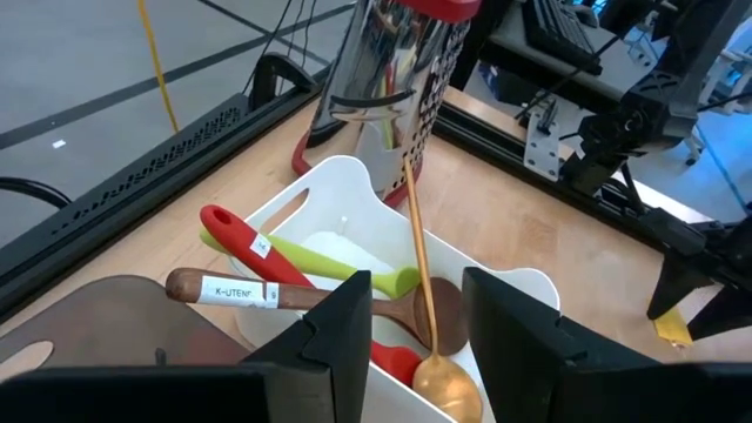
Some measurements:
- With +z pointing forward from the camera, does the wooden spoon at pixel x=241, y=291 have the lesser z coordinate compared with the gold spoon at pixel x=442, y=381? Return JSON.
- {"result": "yes"}
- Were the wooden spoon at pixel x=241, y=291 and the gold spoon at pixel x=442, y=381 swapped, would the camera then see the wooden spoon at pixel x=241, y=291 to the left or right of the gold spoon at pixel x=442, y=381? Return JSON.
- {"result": "right"}
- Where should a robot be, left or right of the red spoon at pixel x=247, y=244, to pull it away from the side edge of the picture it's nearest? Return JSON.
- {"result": "right"}
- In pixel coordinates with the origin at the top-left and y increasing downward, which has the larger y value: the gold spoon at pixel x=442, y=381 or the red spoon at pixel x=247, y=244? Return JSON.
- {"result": "the gold spoon"}
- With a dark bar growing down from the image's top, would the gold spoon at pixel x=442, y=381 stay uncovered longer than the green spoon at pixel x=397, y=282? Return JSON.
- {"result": "yes"}
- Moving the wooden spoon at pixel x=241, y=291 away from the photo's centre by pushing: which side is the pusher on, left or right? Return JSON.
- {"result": "right"}
